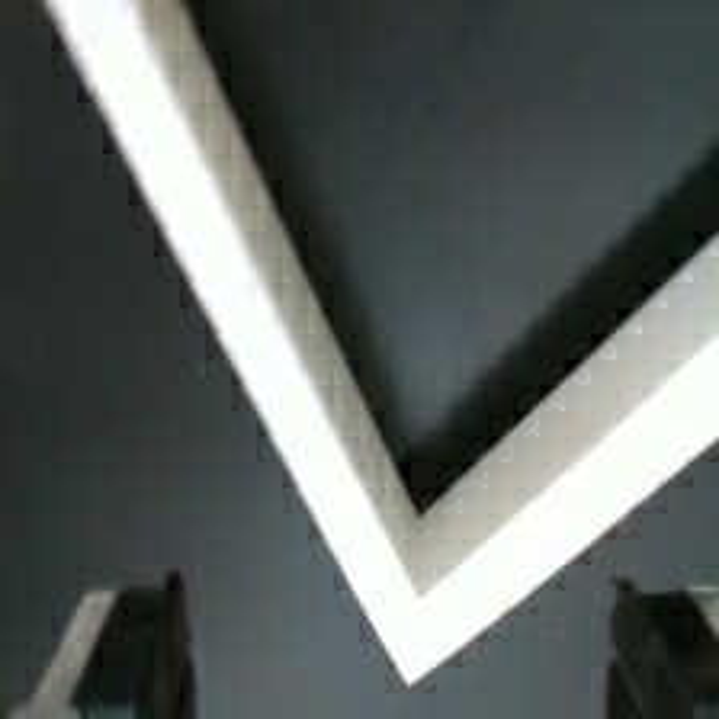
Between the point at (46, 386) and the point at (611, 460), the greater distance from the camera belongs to the point at (46, 386).
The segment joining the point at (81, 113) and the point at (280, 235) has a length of 8 cm.
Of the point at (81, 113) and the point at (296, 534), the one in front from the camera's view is the point at (81, 113).
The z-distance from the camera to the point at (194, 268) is 17 cm.
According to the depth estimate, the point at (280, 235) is 19 cm from the camera.
